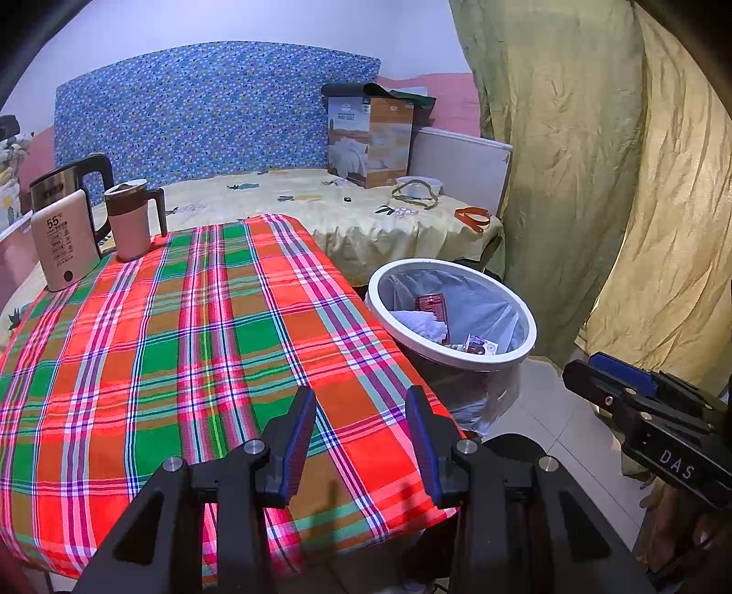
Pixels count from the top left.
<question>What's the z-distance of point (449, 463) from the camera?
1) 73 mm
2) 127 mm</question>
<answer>1) 73 mm</answer>
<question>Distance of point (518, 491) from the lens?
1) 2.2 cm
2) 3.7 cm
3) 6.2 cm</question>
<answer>3) 6.2 cm</answer>
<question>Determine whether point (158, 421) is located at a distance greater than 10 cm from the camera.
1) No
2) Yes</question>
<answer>2) Yes</answer>
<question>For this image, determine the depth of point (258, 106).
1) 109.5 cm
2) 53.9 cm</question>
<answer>1) 109.5 cm</answer>
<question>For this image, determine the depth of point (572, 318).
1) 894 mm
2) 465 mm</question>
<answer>1) 894 mm</answer>
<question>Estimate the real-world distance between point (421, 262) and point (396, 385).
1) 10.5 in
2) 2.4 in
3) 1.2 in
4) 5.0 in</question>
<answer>1) 10.5 in</answer>
